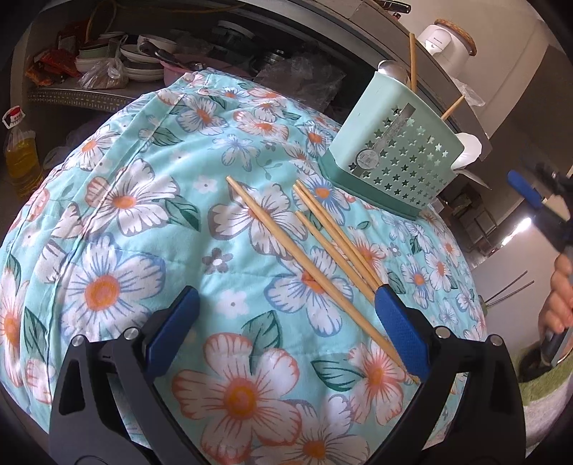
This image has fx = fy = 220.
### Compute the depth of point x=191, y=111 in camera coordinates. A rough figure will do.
Its depth is about 18 cm.

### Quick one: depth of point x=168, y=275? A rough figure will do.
Roughly 10 cm.

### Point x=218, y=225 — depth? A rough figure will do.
Approximately 13 cm.

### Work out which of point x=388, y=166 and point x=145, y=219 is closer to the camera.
That's point x=145, y=219.

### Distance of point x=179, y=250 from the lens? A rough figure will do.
Roughly 11 cm.

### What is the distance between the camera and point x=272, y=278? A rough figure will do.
Roughly 13 cm.

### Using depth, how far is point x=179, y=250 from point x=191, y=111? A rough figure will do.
About 16 cm, straight-line.

